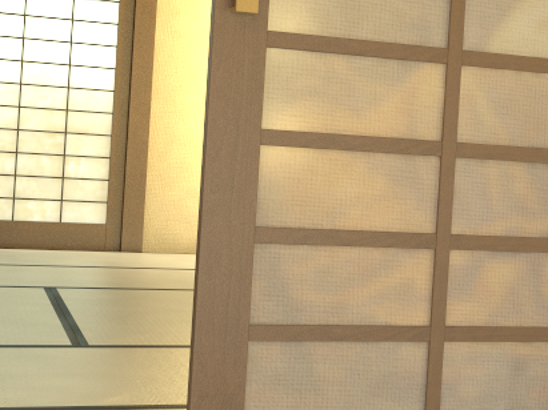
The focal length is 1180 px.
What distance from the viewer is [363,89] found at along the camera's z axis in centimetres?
223

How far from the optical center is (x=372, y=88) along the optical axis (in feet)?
7.32

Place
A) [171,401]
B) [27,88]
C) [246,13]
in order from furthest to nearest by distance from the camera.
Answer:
[27,88]
[171,401]
[246,13]

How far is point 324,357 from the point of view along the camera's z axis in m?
2.24

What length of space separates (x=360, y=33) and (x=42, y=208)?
19.9 feet

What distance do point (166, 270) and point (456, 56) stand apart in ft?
16.1

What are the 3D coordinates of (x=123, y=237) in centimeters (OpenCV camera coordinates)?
(-100, 22, 812)

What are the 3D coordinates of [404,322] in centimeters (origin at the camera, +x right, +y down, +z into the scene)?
(25, 23, 228)

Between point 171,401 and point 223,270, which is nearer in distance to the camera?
point 223,270

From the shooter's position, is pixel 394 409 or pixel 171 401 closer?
pixel 394 409

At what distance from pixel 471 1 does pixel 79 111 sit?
19.8ft

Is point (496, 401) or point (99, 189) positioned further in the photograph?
point (99, 189)

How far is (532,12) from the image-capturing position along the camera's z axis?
90.7 inches

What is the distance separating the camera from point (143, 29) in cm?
807

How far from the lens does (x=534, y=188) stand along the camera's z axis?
7.63 feet

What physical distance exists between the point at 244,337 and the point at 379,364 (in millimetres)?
273

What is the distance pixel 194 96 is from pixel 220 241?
6131 millimetres

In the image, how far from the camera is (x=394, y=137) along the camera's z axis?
7.38 ft

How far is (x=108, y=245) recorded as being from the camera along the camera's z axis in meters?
8.14

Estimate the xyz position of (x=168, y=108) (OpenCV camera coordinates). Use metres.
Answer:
(-0.71, -0.66, 8.19)

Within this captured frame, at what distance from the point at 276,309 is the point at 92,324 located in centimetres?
278

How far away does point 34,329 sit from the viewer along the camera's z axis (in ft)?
15.4

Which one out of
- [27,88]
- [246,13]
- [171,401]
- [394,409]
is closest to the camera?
[246,13]
